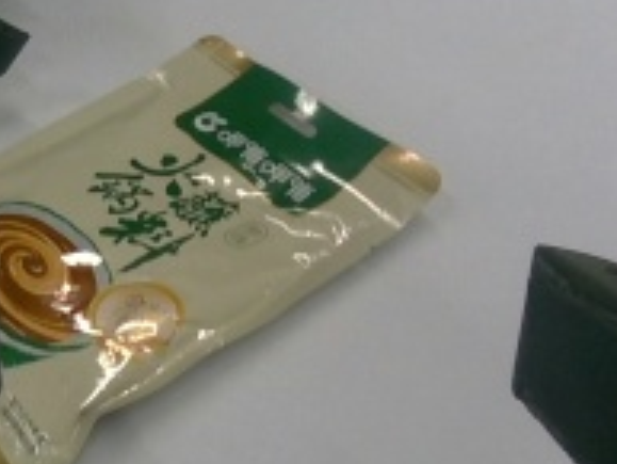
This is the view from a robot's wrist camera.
straight-line distance the packet @ [139, 238] to point [46, 65]: 12.0 centimeters
straight-line distance point [593, 24] to point [62, 360]: 29.8 centimeters
straight-line distance point [260, 72] to point [94, 296]: 13.1 centimeters
straight-line distance point [254, 155] to point [612, 84]: 16.9 centimeters
